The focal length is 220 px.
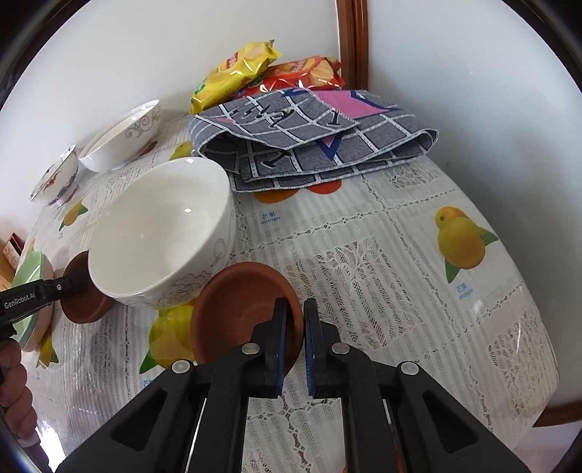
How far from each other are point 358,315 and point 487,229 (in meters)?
0.159

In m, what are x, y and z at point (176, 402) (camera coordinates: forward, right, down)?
(0.049, -0.036, 0.046)

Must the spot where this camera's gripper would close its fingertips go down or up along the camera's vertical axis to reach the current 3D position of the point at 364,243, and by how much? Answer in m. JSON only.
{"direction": "up", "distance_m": 0.040}

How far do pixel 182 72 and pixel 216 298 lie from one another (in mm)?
508

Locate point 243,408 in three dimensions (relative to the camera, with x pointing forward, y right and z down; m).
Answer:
(0.054, -0.016, 0.049)

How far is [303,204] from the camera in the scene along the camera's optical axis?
194 millimetres

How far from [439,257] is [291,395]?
14.8 cm

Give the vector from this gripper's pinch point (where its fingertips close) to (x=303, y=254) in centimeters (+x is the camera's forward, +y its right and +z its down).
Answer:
(3.7, 0.5, -3.1)

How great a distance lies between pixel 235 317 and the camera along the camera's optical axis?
128mm

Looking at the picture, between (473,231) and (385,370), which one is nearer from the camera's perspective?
(385,370)

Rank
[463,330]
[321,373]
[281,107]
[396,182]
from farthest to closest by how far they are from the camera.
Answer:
1. [281,107]
2. [396,182]
3. [463,330]
4. [321,373]

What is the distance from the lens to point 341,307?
14.1 centimetres

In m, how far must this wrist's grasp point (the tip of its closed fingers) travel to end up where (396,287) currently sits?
0.072

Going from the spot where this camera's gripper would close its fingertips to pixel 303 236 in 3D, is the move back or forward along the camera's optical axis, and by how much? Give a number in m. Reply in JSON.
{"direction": "forward", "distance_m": 0.046}

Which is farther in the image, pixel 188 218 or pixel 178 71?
pixel 178 71

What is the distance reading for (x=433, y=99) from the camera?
27.8 centimetres

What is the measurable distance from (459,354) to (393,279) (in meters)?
0.077

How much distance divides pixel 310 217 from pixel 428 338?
131 mm

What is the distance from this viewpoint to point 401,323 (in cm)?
13.1

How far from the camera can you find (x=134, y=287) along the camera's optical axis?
5.18 inches

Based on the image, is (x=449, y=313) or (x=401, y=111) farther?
(x=401, y=111)

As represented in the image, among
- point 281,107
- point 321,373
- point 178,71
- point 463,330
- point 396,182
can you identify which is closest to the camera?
point 321,373

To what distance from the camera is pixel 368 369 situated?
0.066m

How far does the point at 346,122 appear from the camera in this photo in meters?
0.219

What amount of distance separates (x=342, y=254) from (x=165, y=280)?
12.0cm

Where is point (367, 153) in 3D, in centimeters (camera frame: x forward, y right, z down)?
(19.3, 6.8, -9.0)

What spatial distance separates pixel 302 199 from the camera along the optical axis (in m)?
0.197
